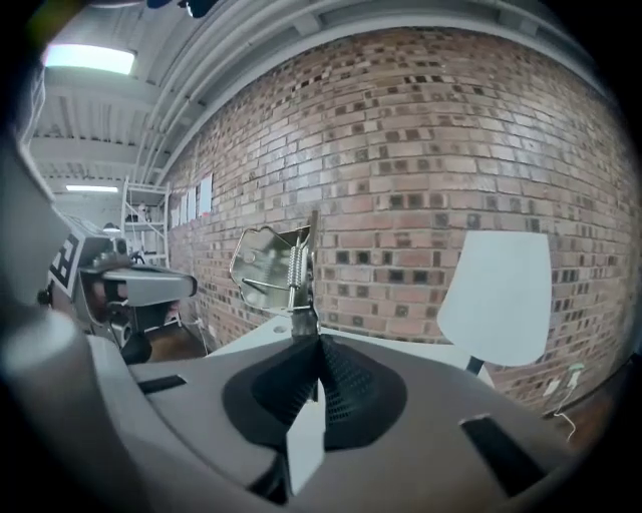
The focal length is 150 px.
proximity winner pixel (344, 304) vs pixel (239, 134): Pixel (344, 304)
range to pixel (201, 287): 1.078 m
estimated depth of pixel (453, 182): 0.348 m
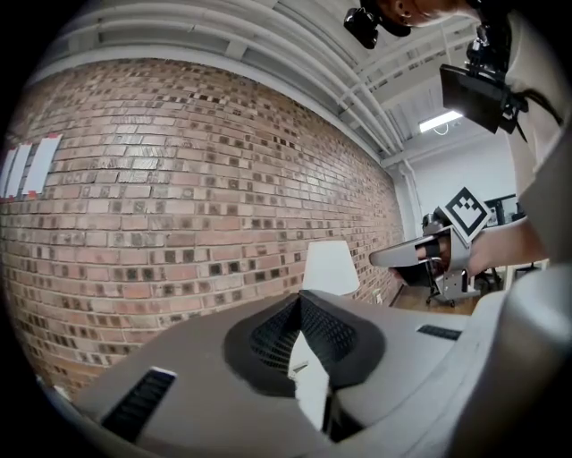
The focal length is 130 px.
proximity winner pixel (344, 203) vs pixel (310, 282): Pixel (310, 282)
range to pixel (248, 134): 0.643 m
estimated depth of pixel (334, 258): 0.427 m
